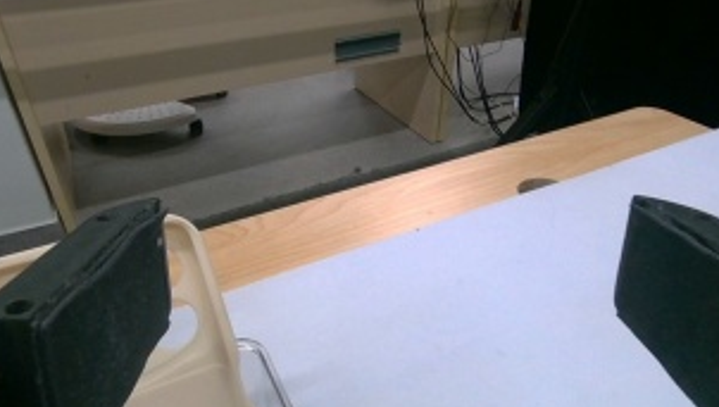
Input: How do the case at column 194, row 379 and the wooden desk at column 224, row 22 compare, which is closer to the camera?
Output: The case.
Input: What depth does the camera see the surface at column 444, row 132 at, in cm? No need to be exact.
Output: Approx. 181 cm.
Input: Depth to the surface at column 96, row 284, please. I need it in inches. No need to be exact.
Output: Approx. 3 in.
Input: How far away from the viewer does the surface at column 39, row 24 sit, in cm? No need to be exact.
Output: Approx. 109 cm.
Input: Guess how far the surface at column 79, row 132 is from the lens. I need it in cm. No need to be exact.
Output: Approx. 183 cm.
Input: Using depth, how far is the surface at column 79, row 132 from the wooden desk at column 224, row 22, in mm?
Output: Approx. 905 mm.
